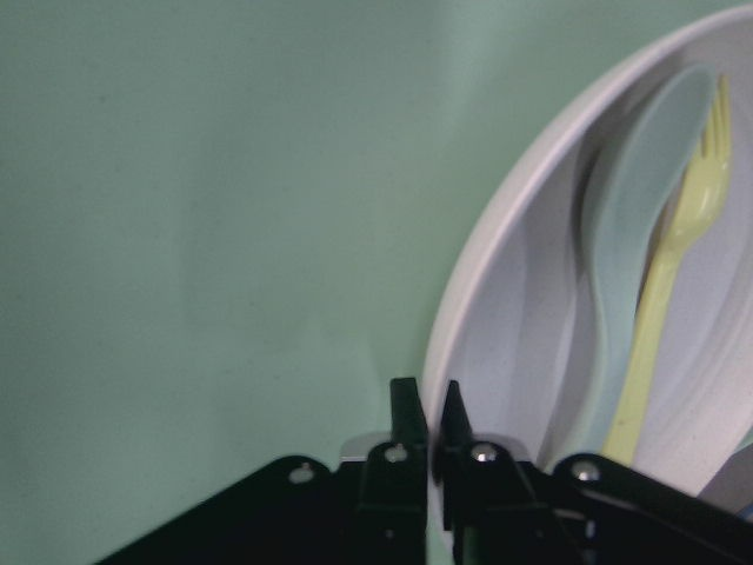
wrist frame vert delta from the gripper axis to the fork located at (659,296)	up 2.0 cm
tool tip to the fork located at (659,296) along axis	6.6 cm
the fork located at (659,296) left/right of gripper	right
